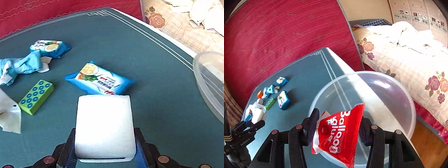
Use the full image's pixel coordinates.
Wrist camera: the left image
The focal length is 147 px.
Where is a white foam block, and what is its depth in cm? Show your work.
Pixel: (105, 127)
Opposite edges: (75, 128), (134, 128)
Apparent size = 134 - 75 = 59 px
Physical size ≈ 4.3 cm
Depth = focal length × physical size / apparent size = 147 × 4.3 / 59 = 10.7 cm
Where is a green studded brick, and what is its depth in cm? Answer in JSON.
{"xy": [36, 96], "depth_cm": 20.9}
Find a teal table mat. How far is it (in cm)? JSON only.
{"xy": [154, 69], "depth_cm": 27.2}
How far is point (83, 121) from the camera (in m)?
0.108
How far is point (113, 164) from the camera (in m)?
0.159
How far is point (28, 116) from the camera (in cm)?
20.2
